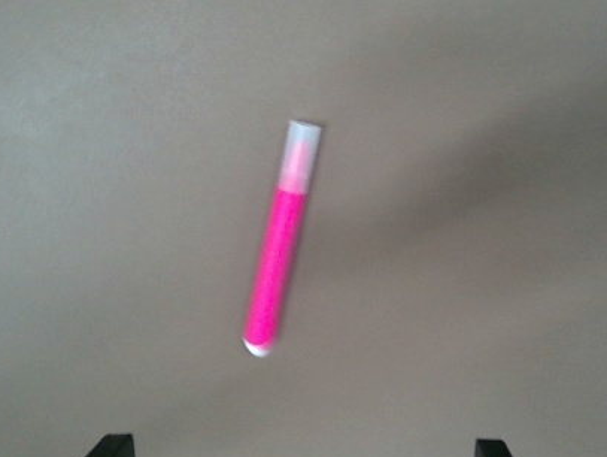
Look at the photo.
<question>Estimate the real-world distance between the point at column 296, row 229 and the point at column 3, row 64. (in millimeters)</question>
<answer>around 168 millimeters</answer>
<question>The point at column 129, row 447 and the point at column 145, row 139: distance? (in millimeters)</question>
<answer>around 194 millimeters</answer>
<question>Estimate depth: the point at column 145, row 139. (in millimeters)</question>
<answer>around 309 millimeters</answer>
<question>please estimate depth for the point at column 382, row 297
(in millimeters)</question>
<answer>around 331 millimeters</answer>
<question>i need the depth for the point at column 3, row 64
(in millimeters)</question>
<answer>around 300 millimeters</answer>
<question>Find the distance between the point at column 446, row 418 and the camera. (in millimeters)</question>
<answer>around 353 millimeters</answer>
